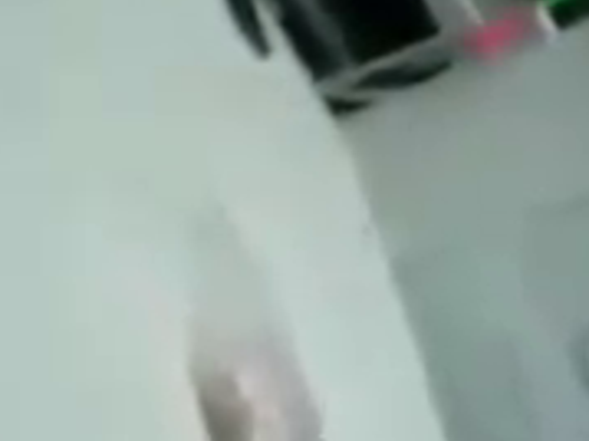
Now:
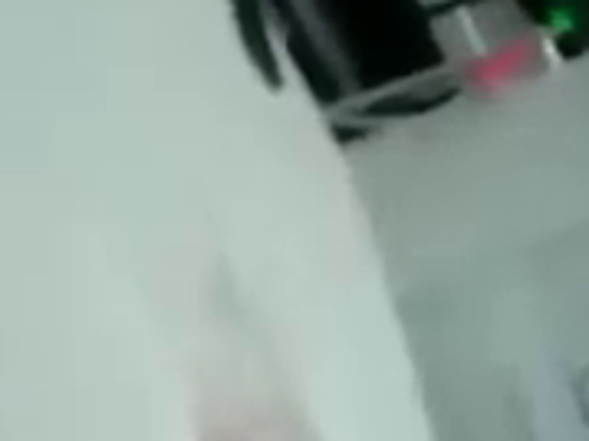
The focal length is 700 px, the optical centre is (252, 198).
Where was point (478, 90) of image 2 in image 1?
[474, 60]
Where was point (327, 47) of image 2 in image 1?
[321, 21]
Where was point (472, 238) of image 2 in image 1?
[470, 207]
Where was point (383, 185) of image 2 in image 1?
[380, 157]
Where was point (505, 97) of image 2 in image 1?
[501, 66]
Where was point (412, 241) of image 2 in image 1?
[412, 212]
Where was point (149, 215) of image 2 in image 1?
[139, 163]
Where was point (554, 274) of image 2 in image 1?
[553, 241]
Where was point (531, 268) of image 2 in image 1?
[530, 235]
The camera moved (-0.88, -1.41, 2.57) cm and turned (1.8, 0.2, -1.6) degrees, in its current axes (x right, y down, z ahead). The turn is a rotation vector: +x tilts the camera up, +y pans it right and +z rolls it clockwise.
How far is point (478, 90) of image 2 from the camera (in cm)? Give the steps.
Same point in image 1: (474, 60)
Lens distortion: too large to triangulate
Estimated depth ≈ 278.1 cm
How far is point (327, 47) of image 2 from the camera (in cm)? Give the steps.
Same point in image 1: (321, 21)
Lens distortion: small
Without the rotation = (321, 21) rotated by (-1.8, -0.2, 1.6) degrees = (323, 46)
Shift in x = 323 - 327 = -4 px, too small to triangulate
Estimated depth ≈ 252.0 cm
